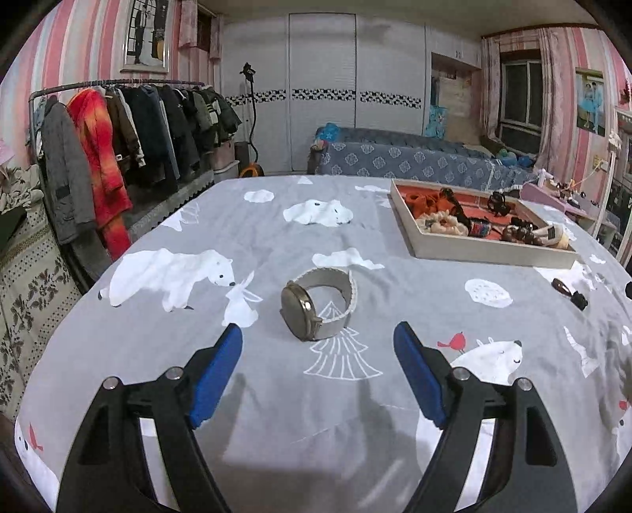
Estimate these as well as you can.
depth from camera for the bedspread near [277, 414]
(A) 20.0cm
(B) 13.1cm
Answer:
B
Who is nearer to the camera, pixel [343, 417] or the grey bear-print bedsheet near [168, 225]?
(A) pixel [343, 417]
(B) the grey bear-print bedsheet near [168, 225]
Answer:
A
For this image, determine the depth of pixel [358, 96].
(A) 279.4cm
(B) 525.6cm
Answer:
A
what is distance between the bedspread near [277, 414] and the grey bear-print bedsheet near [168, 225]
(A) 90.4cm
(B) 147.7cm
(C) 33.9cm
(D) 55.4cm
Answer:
C
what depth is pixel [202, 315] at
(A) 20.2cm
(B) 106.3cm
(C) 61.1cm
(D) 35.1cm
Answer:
A
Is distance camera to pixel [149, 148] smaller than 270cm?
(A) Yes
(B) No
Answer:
A
